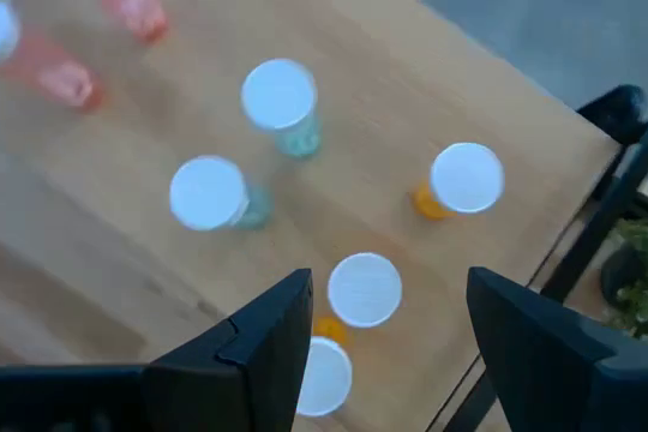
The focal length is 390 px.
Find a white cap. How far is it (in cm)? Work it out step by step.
Location: (364, 283)
Edges: (364, 253), (364, 327)
Span in the image = 327 - 253 = 74 px
Actual span ~ 2.6 cm
Depth = focal length * actual span / span in the image = 390 * 2.6 / 74 = 13.7 cm
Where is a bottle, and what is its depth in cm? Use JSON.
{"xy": [28, 59], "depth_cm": 16.9}
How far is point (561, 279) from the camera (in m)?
0.168
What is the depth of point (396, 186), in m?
0.204
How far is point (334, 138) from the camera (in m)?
0.204
